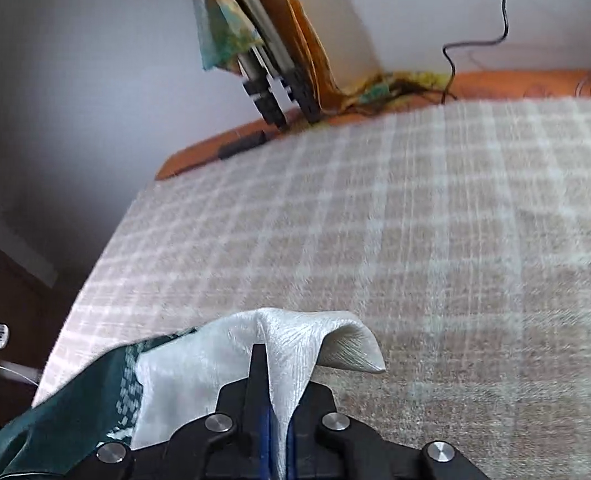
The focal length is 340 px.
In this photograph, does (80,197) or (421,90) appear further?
(80,197)

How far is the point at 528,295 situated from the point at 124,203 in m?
0.772

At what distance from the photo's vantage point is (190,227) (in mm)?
364

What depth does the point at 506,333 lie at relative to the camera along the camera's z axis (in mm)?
162

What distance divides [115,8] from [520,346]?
553 mm

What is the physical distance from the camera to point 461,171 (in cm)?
24.5

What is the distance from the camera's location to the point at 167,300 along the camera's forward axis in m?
0.306

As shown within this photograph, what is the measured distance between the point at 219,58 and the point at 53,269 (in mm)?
1363

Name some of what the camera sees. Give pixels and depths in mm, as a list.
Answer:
- bed (515, 251): 188 mm

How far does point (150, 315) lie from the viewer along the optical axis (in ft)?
1.001

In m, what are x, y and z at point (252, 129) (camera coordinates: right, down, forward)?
(-0.057, -0.153, 0.448)

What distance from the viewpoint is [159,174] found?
0.515 meters

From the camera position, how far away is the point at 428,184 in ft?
0.827

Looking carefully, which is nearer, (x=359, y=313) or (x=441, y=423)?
(x=441, y=423)

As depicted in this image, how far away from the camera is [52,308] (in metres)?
1.128

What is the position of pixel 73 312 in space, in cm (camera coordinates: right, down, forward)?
(-31.3, 9.7, 39.5)

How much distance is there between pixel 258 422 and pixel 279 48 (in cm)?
35.1

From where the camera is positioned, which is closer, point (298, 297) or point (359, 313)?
point (359, 313)
